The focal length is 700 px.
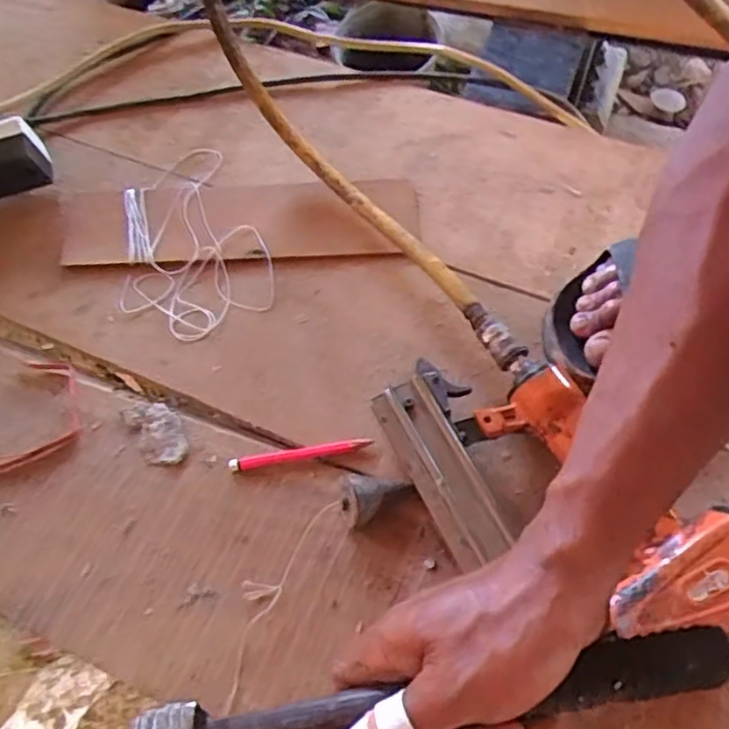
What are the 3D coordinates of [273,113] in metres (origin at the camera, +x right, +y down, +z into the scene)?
(-0.079, -0.218, 0.607)

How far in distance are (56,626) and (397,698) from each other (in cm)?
26.3

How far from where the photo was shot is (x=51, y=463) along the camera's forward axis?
20.14 inches

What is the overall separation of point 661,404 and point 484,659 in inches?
5.15

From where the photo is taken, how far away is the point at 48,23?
0.767 metres

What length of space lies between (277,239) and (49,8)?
444 millimetres

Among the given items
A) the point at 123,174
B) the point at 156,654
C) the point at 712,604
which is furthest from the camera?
the point at 123,174

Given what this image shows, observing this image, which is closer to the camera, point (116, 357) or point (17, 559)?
point (17, 559)

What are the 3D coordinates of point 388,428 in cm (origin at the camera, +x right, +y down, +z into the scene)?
(1.7, 4.4, 48.0)

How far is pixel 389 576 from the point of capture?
1.505 feet

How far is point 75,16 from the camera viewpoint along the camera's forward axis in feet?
2.515

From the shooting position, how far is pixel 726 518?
1.362 ft

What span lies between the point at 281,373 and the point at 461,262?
0.174m

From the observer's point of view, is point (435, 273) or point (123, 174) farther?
point (123, 174)

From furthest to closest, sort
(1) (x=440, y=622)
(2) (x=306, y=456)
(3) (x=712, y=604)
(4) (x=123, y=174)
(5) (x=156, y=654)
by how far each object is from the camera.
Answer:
1. (4) (x=123, y=174)
2. (2) (x=306, y=456)
3. (5) (x=156, y=654)
4. (3) (x=712, y=604)
5. (1) (x=440, y=622)

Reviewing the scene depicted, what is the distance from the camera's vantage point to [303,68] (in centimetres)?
71.9

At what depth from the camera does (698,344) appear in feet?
0.944

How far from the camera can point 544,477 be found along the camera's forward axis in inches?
19.03

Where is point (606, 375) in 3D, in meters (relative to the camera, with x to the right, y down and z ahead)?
(0.111, 0.005, 0.320)

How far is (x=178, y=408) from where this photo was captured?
528mm

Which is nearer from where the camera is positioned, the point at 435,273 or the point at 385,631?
the point at 385,631

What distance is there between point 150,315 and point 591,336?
0.346 m

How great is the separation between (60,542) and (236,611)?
13.5cm
